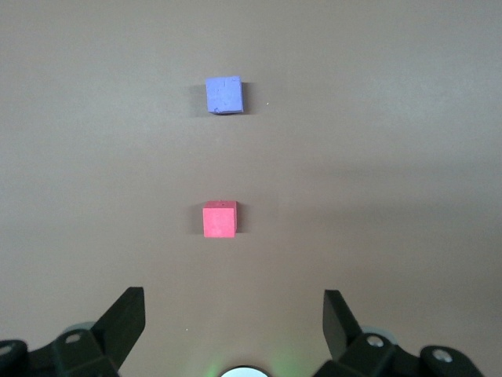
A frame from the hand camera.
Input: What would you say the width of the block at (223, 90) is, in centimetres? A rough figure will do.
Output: Looks like 6 cm.
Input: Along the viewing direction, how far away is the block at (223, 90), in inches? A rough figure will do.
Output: Looks like 21 in.
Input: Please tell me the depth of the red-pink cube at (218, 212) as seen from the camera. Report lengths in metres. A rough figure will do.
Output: Maybe 0.59 m.
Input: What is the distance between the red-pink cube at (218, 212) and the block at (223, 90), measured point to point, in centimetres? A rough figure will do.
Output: Approximately 22 cm.
